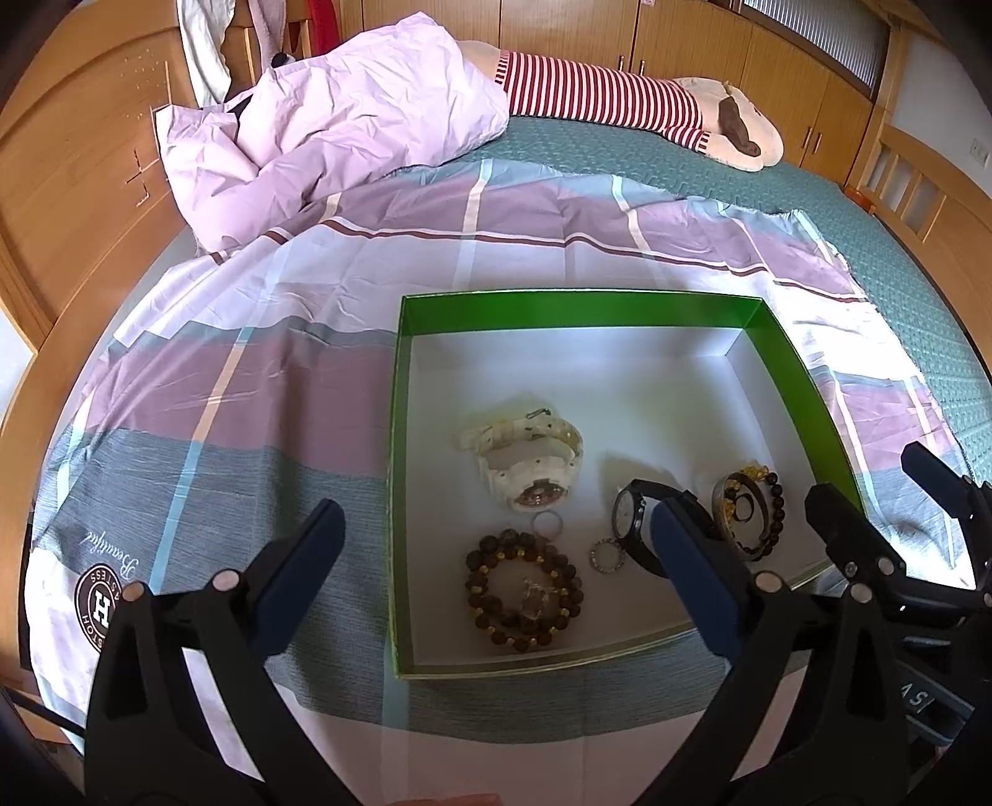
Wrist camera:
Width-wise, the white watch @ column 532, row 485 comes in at 6.2 cm.
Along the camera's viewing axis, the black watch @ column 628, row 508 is 20.5 cm out.
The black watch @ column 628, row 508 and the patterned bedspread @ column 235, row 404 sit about 30.0 cm from each other.
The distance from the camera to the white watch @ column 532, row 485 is 19.9 cm.
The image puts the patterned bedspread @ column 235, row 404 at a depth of 26.0 cm.
